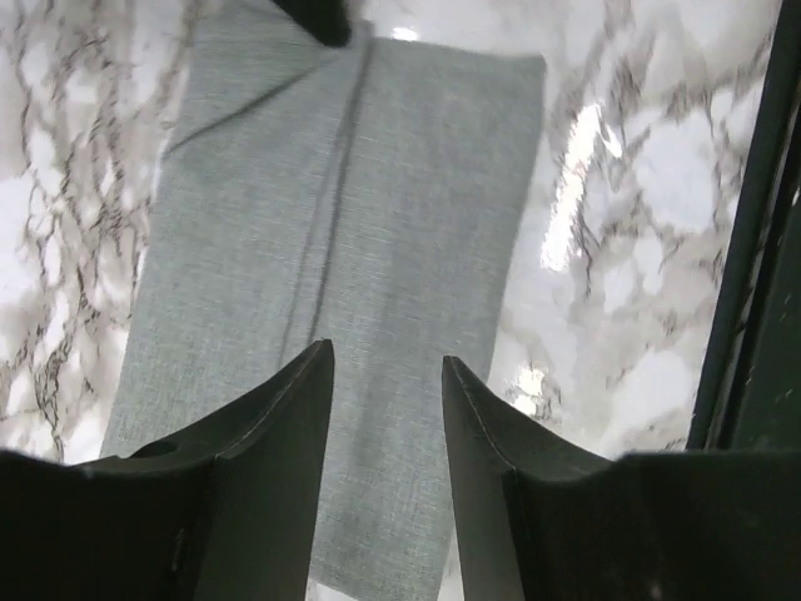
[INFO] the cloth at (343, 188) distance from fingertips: 114 mm.
